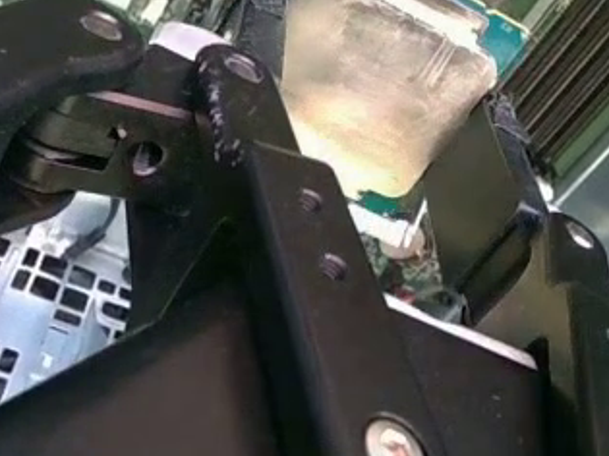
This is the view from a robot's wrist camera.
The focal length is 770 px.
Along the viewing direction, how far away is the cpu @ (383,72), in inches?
5.6
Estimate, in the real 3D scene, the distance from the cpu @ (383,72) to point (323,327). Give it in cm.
8.0
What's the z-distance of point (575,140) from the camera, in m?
0.287
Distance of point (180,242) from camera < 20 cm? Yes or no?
yes
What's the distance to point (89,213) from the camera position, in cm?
33.6
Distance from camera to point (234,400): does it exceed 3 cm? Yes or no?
yes
